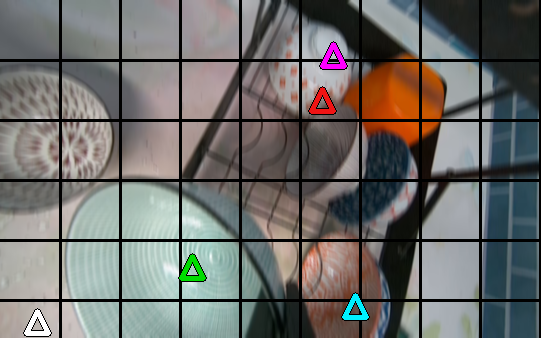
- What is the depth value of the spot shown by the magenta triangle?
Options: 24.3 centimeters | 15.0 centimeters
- 24.3 centimeters
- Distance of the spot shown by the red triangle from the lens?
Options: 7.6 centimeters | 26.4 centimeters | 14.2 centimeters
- 26.4 centimeters
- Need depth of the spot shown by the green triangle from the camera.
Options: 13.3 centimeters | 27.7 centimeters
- 13.3 centimeters
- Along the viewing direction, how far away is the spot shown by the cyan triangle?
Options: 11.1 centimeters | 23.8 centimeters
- 23.8 centimeters
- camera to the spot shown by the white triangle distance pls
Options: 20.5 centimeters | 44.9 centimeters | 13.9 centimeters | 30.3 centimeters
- 20.5 centimeters
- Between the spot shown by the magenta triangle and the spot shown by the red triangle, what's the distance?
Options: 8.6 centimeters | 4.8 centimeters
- 4.8 centimeters
